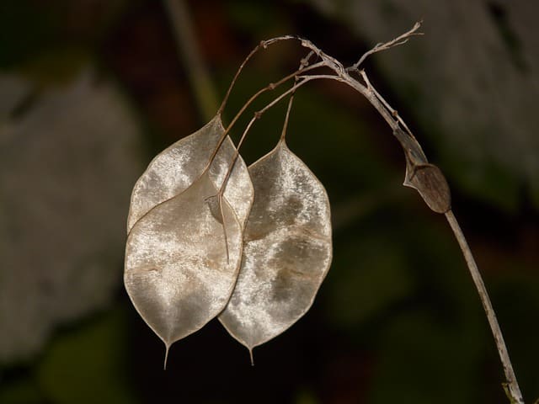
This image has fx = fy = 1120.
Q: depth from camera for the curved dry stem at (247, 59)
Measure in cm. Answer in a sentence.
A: In this image, the depth of the curved dry stem at (247, 59) is roughly 32.7 centimetres.
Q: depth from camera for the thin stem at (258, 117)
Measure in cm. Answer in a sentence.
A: In this image, the depth of the thin stem at (258, 117) is roughly 33.6 centimetres.
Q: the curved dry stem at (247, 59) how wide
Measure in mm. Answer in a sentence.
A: The width across the curved dry stem at (247, 59) works out to 1 millimetre.
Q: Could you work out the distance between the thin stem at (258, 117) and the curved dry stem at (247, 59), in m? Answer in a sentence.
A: Taking depth into account, the thin stem at (258, 117) and the curved dry stem at (247, 59) are 0.019 metres apart.
